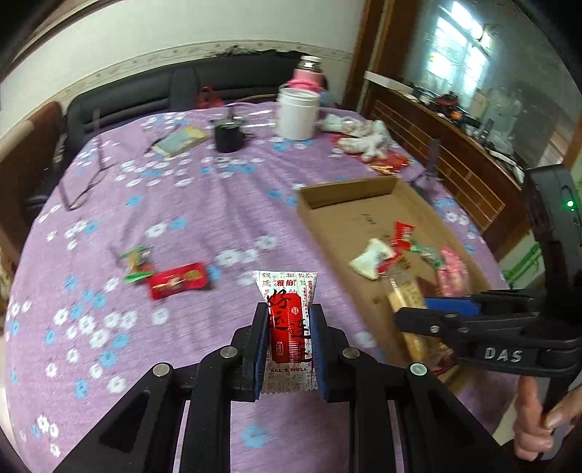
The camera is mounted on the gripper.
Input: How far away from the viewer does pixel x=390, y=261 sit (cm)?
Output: 25.1
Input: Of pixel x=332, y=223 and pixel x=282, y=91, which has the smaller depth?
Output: pixel x=332, y=223
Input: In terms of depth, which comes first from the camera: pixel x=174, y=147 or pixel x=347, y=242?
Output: pixel x=347, y=242
